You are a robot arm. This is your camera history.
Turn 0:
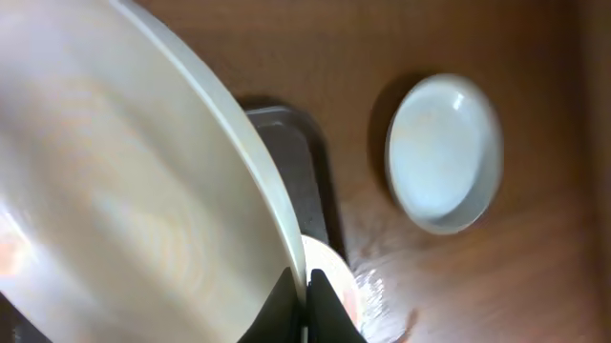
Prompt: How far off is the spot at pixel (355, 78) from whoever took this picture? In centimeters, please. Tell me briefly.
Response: Estimated at 35.1cm.

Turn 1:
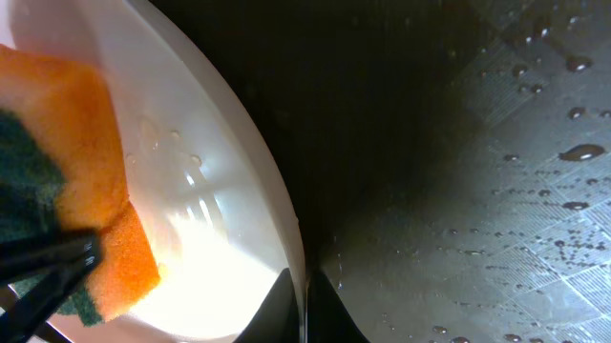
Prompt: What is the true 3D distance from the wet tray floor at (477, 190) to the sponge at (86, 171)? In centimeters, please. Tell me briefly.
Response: Estimated: 11.3cm.

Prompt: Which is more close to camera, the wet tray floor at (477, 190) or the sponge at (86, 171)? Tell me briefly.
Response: The wet tray floor is in front.

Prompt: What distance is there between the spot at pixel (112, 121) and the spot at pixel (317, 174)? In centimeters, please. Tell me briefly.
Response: Looks like 7.1cm.

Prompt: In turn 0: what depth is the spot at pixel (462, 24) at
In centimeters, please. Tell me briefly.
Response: It's about 43.0cm away.

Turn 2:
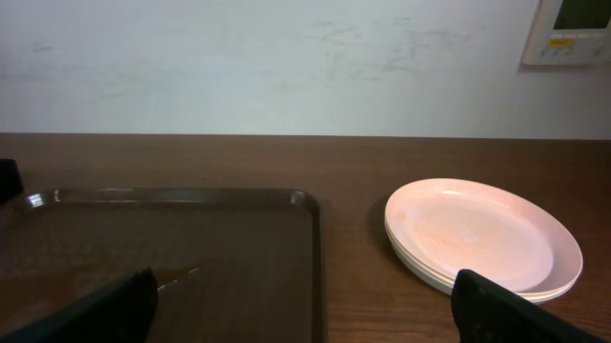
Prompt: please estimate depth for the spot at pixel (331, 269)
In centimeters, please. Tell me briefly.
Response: It's roughly 31.8cm from the lens.

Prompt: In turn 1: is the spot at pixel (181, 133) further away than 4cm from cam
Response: yes

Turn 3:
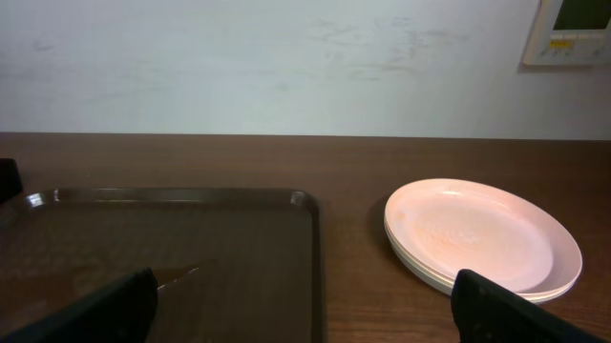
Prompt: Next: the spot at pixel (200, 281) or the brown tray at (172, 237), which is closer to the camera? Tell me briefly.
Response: The spot at pixel (200, 281).

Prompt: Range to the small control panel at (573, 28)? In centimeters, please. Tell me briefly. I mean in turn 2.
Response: That's 50.7cm.

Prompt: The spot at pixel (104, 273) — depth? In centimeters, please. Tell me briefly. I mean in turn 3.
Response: Roughly 31.4cm.

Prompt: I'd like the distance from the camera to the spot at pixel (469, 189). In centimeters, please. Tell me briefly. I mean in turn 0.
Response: Somewhere near 41.3cm.

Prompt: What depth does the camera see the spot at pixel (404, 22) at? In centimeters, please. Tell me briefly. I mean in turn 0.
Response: 38.6cm or so.

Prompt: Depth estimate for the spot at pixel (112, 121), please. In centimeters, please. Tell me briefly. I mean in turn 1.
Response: The depth is 10.1cm.

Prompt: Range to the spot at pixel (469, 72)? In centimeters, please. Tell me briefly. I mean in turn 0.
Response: Its depth is about 43.3cm.

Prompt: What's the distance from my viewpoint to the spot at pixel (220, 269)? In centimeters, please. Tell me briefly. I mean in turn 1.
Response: Estimated at 11.5cm.

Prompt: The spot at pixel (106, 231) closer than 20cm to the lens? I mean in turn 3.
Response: no

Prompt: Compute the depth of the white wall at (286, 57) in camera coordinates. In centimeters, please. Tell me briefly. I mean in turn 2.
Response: Estimated at 55.8cm.

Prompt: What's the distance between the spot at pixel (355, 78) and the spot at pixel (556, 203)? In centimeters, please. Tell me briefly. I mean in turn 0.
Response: About 43.1cm.

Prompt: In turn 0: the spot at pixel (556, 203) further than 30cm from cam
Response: yes

